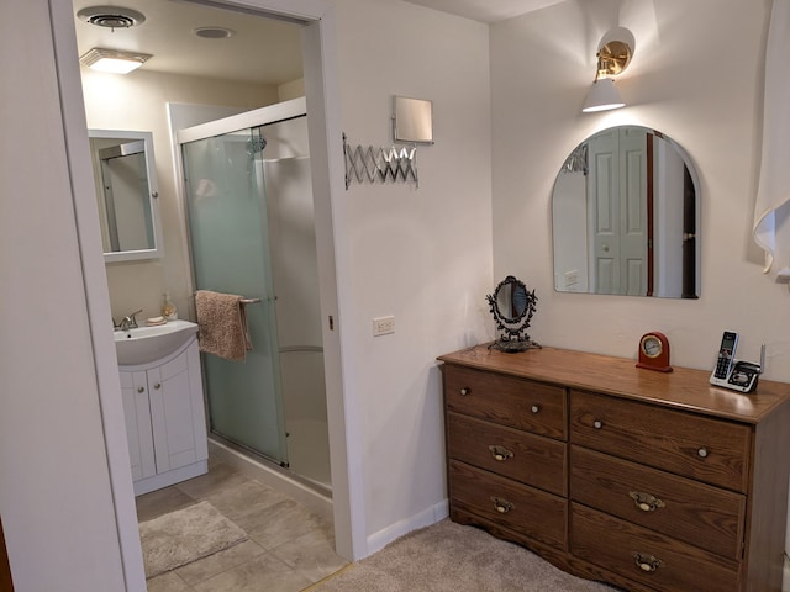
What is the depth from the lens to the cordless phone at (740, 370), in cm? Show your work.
Opposite edges: (736, 332), (719, 387)
Actual span across the line of sight ≈ 20.4 cm
Apparent span = √((736 − 719)² + (387 − 332)²) = 58 px
Focal length ≈ 590 px
Depth = focal length × actual span ÷ apparent span = 590 × 20.4 ÷ 58 = 207.5 cm
